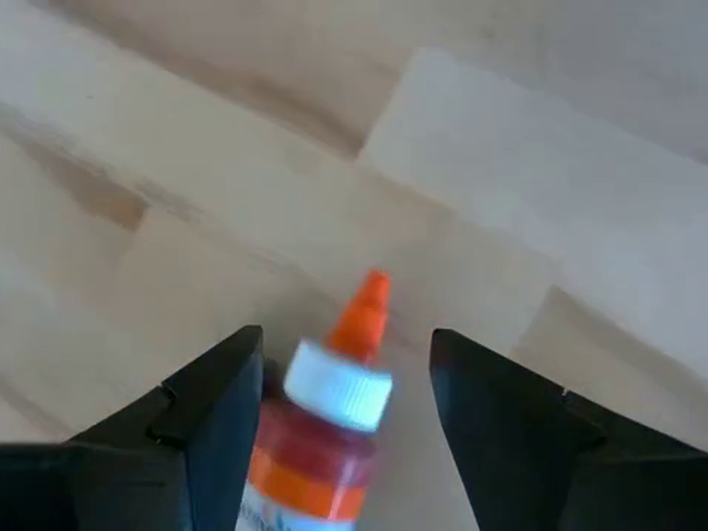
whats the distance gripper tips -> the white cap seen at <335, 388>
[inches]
approx 0.5in

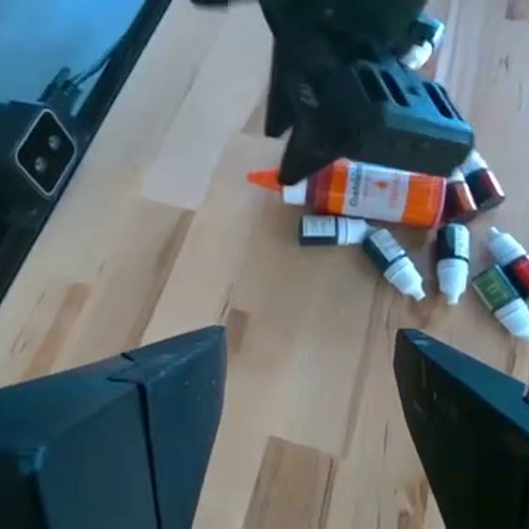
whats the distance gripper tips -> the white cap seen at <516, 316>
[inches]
approx 8.0in

